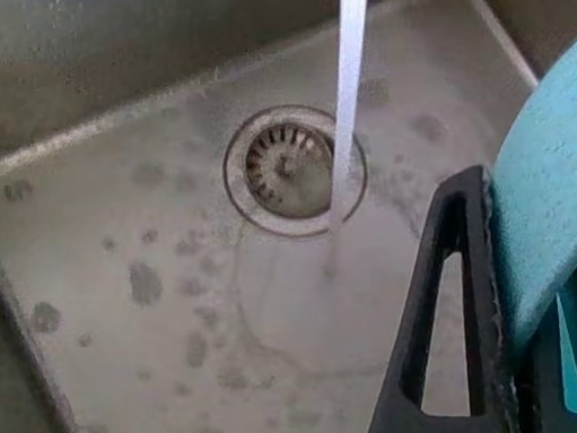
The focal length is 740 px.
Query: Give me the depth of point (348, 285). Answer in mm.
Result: Point (348, 285) sits about 592 mm away.
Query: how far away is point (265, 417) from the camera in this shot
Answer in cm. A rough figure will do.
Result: Maybe 56 cm.
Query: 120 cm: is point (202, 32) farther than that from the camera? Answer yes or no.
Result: No.
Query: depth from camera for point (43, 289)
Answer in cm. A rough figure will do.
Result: Depth: 59 cm.
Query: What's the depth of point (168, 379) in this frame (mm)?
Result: Around 566 mm.
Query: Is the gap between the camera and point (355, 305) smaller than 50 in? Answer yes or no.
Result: Yes.
